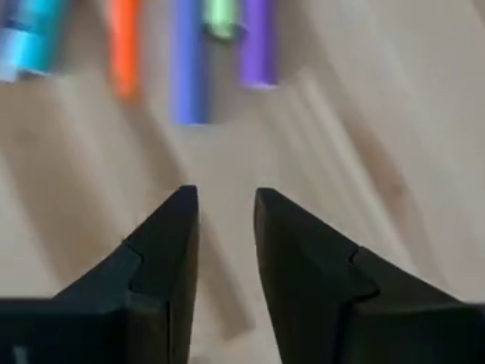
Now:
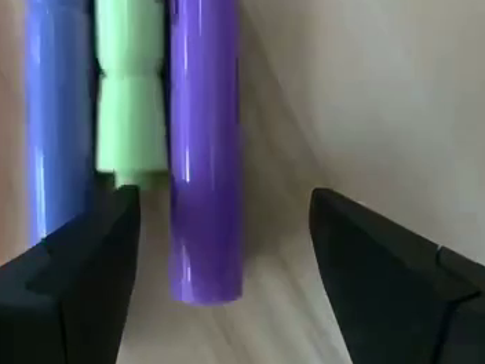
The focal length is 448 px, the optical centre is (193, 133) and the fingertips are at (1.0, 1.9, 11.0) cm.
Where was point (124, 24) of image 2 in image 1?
out of view
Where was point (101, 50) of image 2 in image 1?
out of view
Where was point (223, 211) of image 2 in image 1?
[269, 45]
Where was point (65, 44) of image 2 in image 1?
out of view
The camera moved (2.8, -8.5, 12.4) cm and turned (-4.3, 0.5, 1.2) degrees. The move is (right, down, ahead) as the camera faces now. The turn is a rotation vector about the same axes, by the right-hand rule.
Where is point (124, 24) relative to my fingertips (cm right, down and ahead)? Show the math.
In image 1: out of view, so can't triangulate
Depth by eye ≈ 10.8 cm
Right of the camera = (x - centre x) * depth / focal length = (124 - 193) * 10.8 / 448 = -1.7 cm
Down from the camera = (y - centre y) * depth / focal length = (24 - 133) * 10.8 / 448 = -2.6 cm
Offset = (right, down, depth) - fingertips = (-1.7, -2.6, 10.8) - (1.0, 1.9, 11.0) = (-2.7, -4.5, -0.2) cm
Would closing now pinch that exact spot? no
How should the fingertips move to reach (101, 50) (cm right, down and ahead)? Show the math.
In image 1: out of view, so can't triangulate
Depth by eye ≈ 11.0 cm
Right of the camera = (x - centre x) * depth / focal length = (101 - 193) * 11.0 / 448 = -2.3 cm
Down from the camera = (y - centre y) * depth / focal length = (50 - 133) * 11.0 / 448 = -2.0 cm
Offset = (right, down, depth) - fingertips = (-2.3, -2.0, 11.0) - (1.0, 1.9, 11.0) = (-3.3, -3.9, 0.0) cm
Would closing now pinch that exact spot? no
